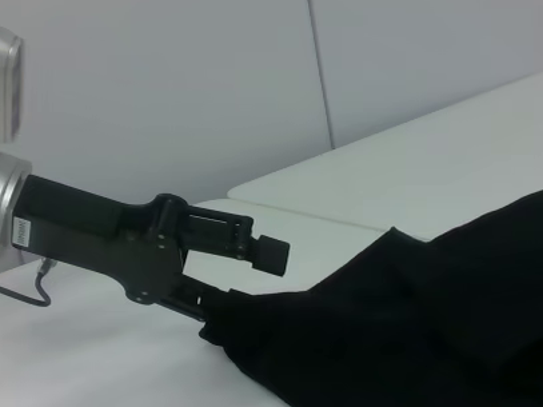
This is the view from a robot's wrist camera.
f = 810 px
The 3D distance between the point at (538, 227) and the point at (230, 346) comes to 25 centimeters.
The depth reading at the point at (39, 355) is 56 centimeters.
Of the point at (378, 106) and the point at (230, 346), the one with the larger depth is the point at (378, 106).
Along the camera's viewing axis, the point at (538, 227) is 60 centimeters out.
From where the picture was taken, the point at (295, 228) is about 72 centimeters away.
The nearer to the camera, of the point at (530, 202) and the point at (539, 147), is the point at (530, 202).
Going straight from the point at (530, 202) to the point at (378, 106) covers 41 centimeters.
